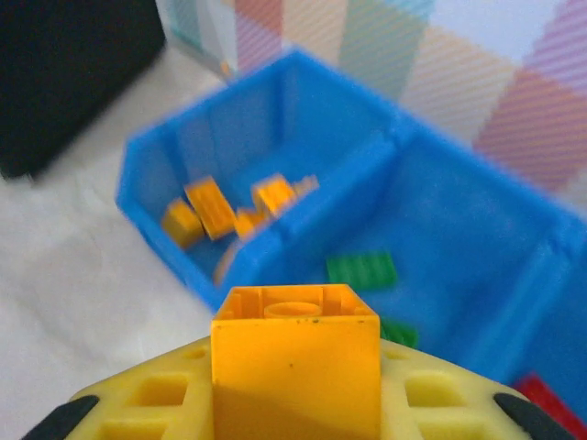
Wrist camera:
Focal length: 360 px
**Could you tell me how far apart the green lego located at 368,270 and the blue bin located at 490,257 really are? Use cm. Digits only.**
11.2

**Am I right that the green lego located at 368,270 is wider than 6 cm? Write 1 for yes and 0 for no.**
0

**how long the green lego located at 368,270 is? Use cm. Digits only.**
6.4

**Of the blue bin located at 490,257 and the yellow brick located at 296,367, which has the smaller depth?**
yellow brick

